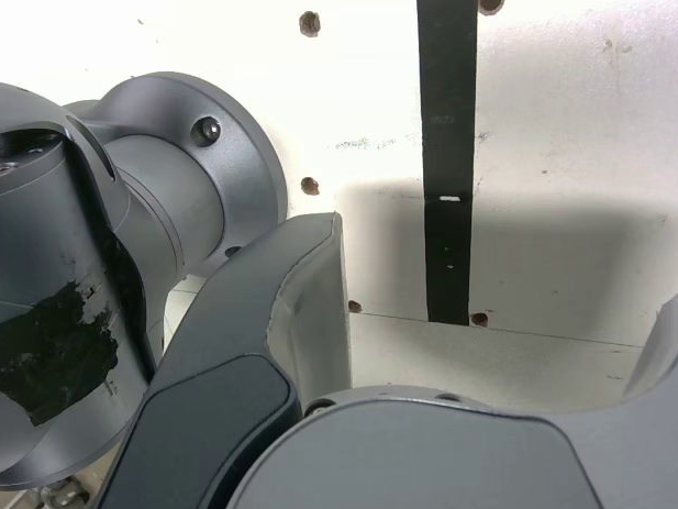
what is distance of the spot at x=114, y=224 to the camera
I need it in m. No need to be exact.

Roughly 0.14 m

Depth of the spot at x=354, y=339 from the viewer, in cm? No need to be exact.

Roughly 24 cm

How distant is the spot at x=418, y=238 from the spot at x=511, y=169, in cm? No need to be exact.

Roughly 5 cm

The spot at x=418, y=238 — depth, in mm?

Roughly 196 mm

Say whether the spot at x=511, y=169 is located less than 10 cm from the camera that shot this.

Nope

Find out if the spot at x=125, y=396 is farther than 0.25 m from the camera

Nope

